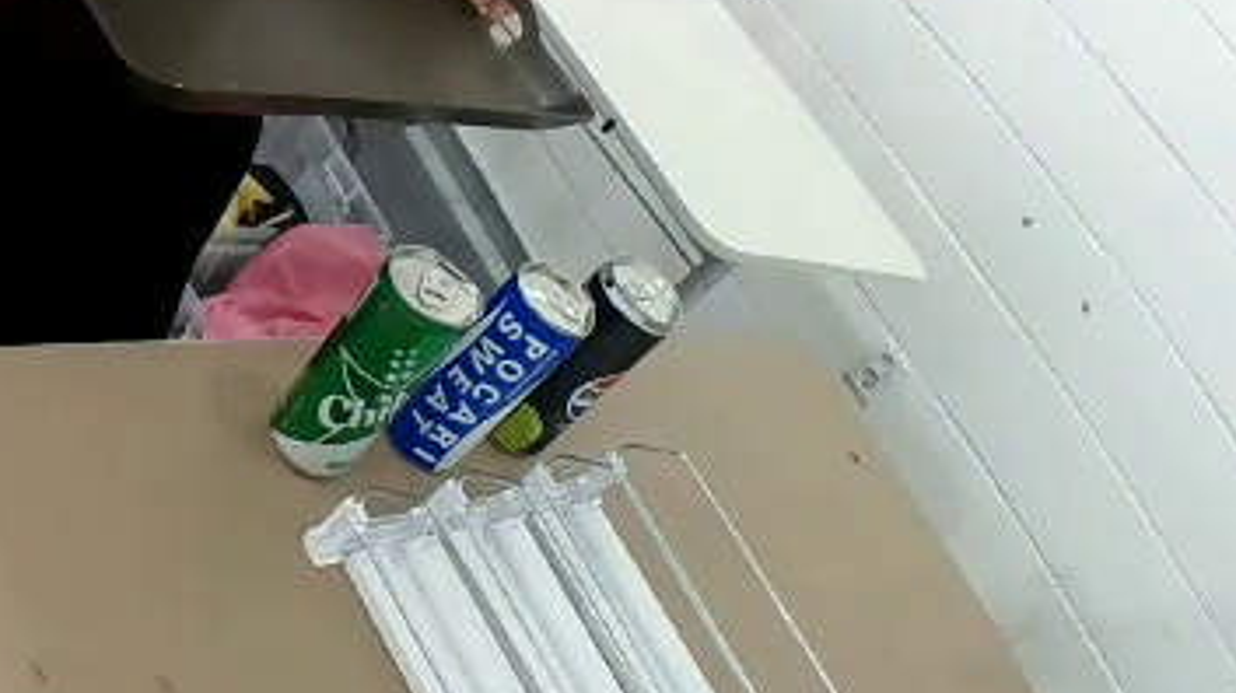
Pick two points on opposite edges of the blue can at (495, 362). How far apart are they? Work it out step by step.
Physical size ≈ 13.8 cm
Endpoints: (405, 458), (571, 282)
Size in pixels = √((571 - 405)² + (458 - 282)²) = 242 px
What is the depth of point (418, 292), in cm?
59.0
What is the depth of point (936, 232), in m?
2.038
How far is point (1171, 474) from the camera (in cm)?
179.5
